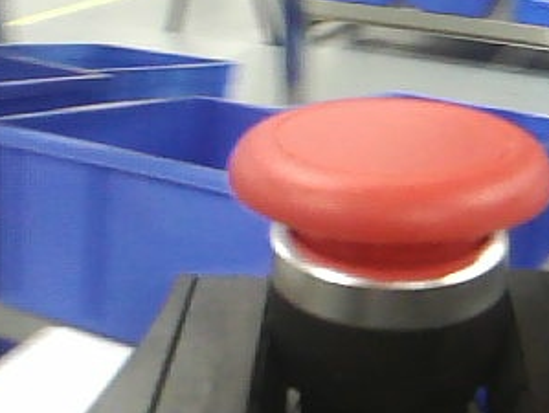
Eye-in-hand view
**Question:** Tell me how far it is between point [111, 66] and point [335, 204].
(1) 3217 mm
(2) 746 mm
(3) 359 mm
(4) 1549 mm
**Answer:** (4)

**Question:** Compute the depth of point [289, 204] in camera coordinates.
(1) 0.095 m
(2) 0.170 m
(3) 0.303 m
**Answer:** (1)

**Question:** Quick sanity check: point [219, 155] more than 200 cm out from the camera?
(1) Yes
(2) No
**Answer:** (2)

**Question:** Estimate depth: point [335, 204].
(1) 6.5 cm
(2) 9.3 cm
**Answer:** (2)

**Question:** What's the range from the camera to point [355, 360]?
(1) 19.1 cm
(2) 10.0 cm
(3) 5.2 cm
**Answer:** (2)

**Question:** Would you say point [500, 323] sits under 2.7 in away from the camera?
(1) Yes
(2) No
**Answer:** (2)

